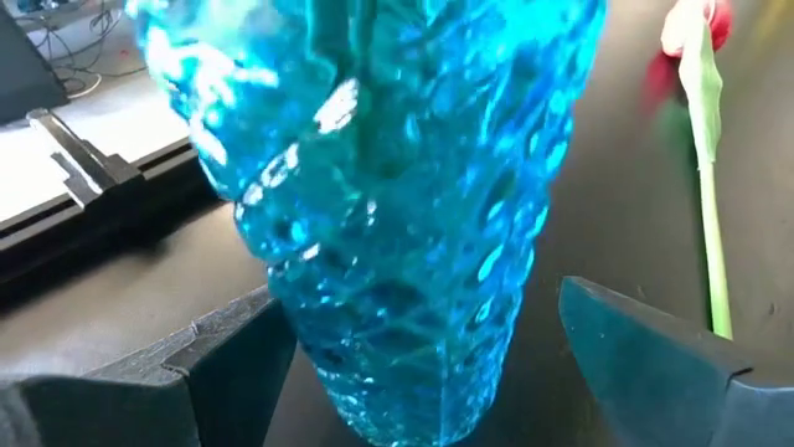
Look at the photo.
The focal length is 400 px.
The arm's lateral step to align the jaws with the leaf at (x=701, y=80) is 5.4 in to the right.
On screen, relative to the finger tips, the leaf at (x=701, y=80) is higher.
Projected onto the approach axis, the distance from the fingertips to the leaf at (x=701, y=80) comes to 4.4 in.
